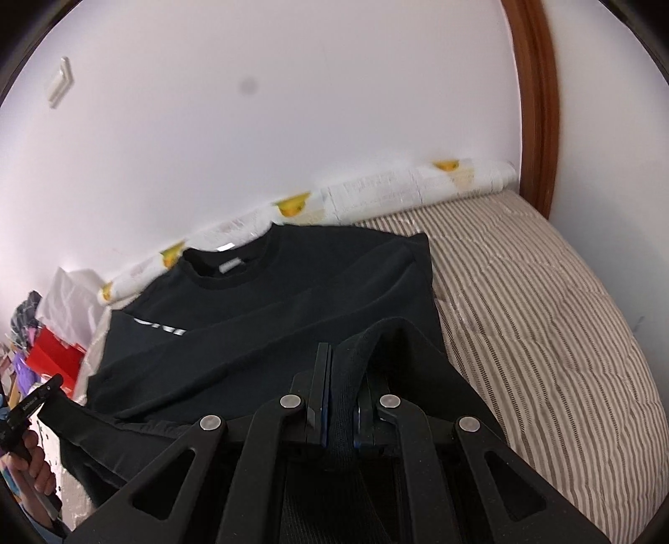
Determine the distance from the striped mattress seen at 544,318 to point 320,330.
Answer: 23.4 cm
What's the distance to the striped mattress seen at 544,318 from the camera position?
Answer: 21.0 cm
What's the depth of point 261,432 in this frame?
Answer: 6.1 cm
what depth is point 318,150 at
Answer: 36.9 cm
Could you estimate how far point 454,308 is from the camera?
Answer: 25.6 cm
